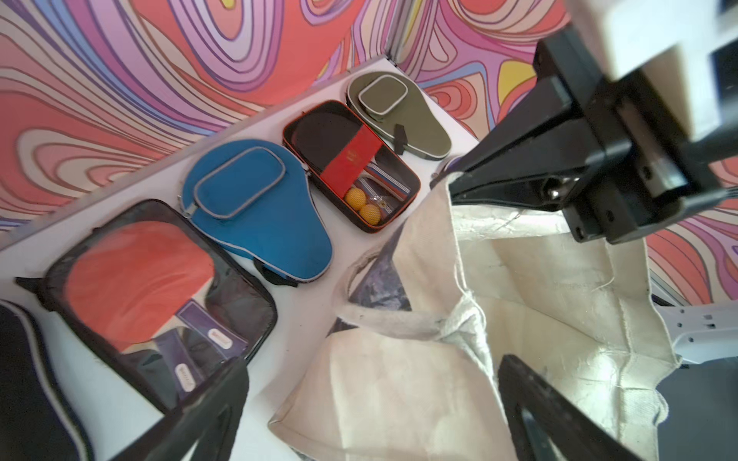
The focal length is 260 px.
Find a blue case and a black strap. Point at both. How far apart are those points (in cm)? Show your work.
Blue case: at (247, 200), depth ≈ 43.0 cm
Black strap: at (275, 279), depth ≈ 41.6 cm
Difference in the image plane ≈ 13.1 cm
Depth difference = 43.0 - 41.6 = 1.4 cm
Total distance = sqrt(difference in the image plane^2 + depth difference^2) = sqrt(13.1^2 + 1.4^2) = 13.2 cm
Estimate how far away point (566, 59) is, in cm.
12.9
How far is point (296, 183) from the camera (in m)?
0.468
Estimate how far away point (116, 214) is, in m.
0.406
